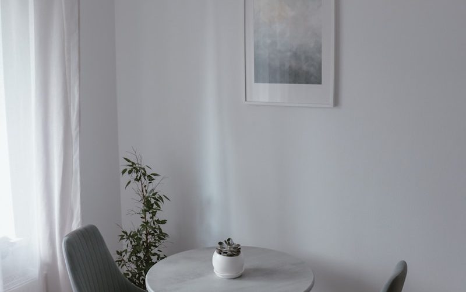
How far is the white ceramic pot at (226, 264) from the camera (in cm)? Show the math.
Edge pixels: (212, 264), (244, 264)
True size: about 15.1 cm
Apparent size = 244 - 212 = 32 px
Focal length: about 510 px
Distance = focal length * true size / apparent size = 510 * 15.1 / 32 = 240.7 cm
